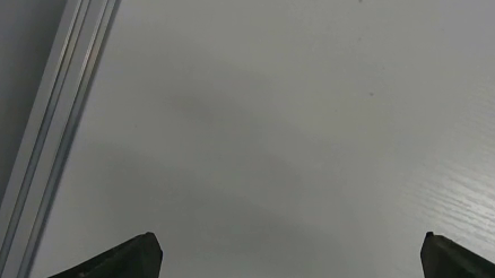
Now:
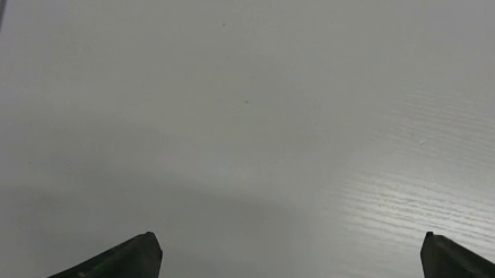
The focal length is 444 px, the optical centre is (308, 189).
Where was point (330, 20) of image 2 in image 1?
[488, 10]
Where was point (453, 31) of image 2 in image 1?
out of view
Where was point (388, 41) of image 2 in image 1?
out of view
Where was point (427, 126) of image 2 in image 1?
out of view
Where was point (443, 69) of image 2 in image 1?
out of view
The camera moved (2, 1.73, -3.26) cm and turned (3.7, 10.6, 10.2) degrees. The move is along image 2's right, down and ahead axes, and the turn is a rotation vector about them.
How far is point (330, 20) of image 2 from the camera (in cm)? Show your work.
Match in image 1: (488, 10)
Lens distortion: small
Corrected for the turn = (488, 10) rotated by (-3.7, -10.6, -10.2) degrees = (366, 30)
Shift in x = 366 - 330 = 36 px
Pixels from centre = 366 - 308 = 58 px
Depth = (focal length * move right - pixels from centre * move ahead) / shift = (444 * 2 - 58 * (-3.26)) / 36 = (888 - (-189.08)) / 36 = 1077.08 / 36 = 29.9 cm
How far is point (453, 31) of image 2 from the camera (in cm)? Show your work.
Match in image 1: out of view, so can't triangulate
Depth: about 29.7 cm
